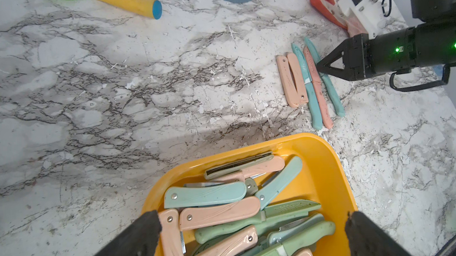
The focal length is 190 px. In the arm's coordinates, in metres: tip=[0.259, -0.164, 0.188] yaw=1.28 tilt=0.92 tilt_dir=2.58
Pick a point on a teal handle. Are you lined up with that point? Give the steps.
Teal handle: at (181, 197)
Where the gripper would land if it went straight down: (206, 208)
Gap right in the picture ≈ -0.030 m
Gap up in the picture ≈ 0.011 m
Picture right, in the arm's axes = (cos(yaw), sin(yaw)) = (cos(1.28), sin(1.28)) = (0.287, 0.958)
Picture up, in the arm's axes = (-sin(yaw), cos(yaw)) = (-0.958, 0.287)
Move = gap right × picture right + gap up × picture up = -0.030 × (0.287, 0.958) + 0.011 × (-0.958, 0.287) = (-0.019, -0.026) m
Target = tip + move = (0.259, -0.164) + (-0.019, -0.026) = (0.240, -0.190) m
Length of the move = √((-0.019)² + (-0.026)²) = 0.032 m
Lined up (within 0.02 m)? 0.032 ≥ 0.02, so no
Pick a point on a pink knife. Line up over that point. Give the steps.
Pink knife: at (316, 80)
Where the gripper would land if it went straight down: (206, 208)
Gap right in the picture ≈ 0.198 m
Gap up in the picture ≈ 0.213 m
Picture right, in the arm's axes = (cos(yaw), sin(yaw)) = (cos(1.28), sin(1.28)) = (0.287, 0.958)
Picture up, in the arm's axes = (-sin(yaw), cos(yaw)) = (-0.958, 0.287)
Move = gap right × picture right + gap up × picture up = 0.198 × (0.287, 0.958) + 0.213 × (-0.958, 0.287) = (-0.147, 0.251) m
Target = tip + move = (0.259, -0.164) + (-0.147, 0.251) = (0.112, 0.087) m
Length of the move = √((-0.147)² + 0.251²) = 0.291 m
Lined up to begin with (within 0.02 m)? 0.291 ≥ 0.02, so no
